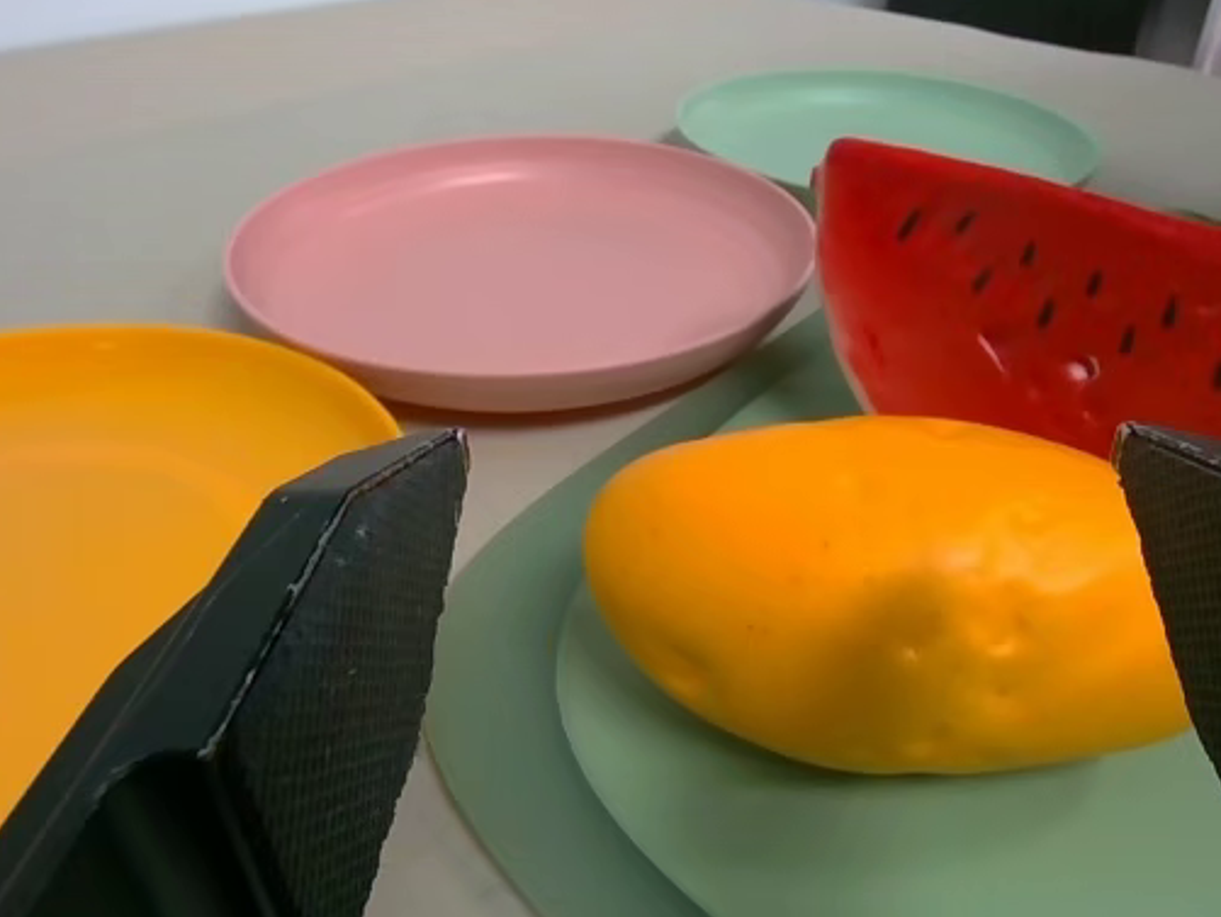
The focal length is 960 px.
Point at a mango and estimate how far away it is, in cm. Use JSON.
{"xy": [862, 592], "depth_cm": 13.7}
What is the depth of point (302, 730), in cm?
6.4
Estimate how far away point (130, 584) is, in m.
0.203
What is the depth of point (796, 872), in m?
0.143
